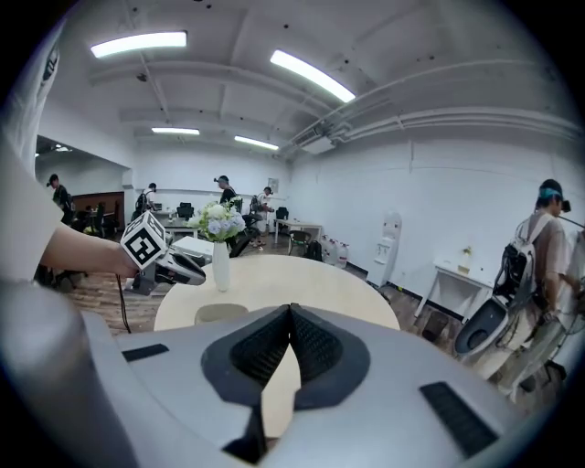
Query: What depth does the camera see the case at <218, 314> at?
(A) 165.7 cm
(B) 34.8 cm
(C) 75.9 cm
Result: B
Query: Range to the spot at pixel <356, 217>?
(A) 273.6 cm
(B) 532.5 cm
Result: A
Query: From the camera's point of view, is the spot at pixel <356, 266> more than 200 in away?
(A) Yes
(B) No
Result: B
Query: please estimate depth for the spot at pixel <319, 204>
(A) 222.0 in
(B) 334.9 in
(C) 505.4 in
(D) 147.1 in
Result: D
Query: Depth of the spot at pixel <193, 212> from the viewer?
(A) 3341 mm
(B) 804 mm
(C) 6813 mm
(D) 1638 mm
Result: A
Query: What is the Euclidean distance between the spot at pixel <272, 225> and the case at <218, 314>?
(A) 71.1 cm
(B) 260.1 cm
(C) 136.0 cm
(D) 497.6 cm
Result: D
